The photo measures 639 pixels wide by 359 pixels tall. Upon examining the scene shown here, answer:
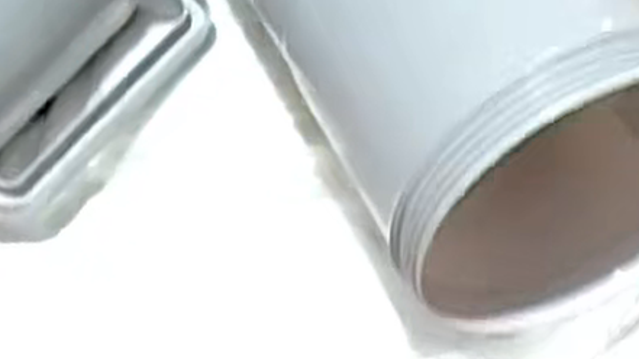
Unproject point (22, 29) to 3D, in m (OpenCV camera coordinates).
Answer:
(-0.150, -0.077, 0.596)

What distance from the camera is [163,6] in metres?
0.632

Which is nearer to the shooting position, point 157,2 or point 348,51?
point 348,51

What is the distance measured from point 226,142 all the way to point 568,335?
210 millimetres

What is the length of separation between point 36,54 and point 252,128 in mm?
116

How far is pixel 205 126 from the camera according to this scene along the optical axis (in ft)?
2.010

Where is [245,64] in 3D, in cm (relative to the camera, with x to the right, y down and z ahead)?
(-3.9, -6.2, 62.2)

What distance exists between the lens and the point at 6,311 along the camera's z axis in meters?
0.583

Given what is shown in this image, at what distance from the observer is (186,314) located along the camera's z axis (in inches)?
22.44

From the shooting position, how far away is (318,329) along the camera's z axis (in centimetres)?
54.8

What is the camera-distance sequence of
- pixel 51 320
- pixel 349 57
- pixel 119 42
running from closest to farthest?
pixel 349 57 → pixel 51 320 → pixel 119 42

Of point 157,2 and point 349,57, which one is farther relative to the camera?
point 157,2

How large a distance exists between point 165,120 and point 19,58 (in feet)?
0.264

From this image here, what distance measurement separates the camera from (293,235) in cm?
57.1

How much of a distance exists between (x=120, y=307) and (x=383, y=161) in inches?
6.93

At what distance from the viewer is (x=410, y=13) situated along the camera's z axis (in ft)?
1.611

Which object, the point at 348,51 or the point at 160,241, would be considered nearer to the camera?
the point at 348,51

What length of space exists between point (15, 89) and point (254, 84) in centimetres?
12.0

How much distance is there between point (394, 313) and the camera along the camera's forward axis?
0.538 m

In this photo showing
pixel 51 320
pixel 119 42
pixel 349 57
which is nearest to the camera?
pixel 349 57

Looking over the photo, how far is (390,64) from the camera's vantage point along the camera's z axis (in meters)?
0.486

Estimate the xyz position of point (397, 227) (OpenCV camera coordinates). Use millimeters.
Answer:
(30, 18, 433)

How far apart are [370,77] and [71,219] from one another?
0.662 ft
